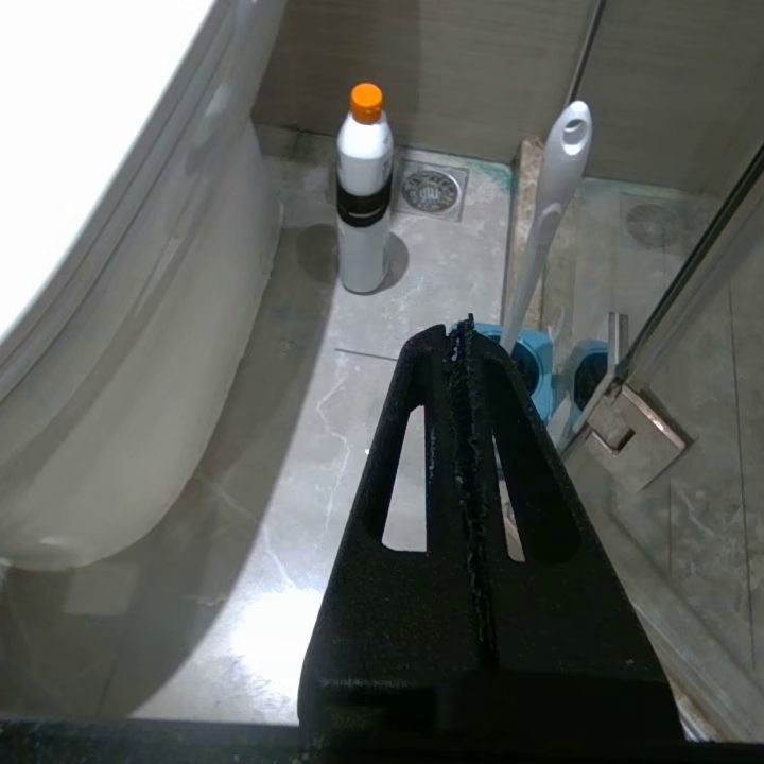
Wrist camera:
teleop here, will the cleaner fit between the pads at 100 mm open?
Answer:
Yes
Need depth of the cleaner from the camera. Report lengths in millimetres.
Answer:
692 mm
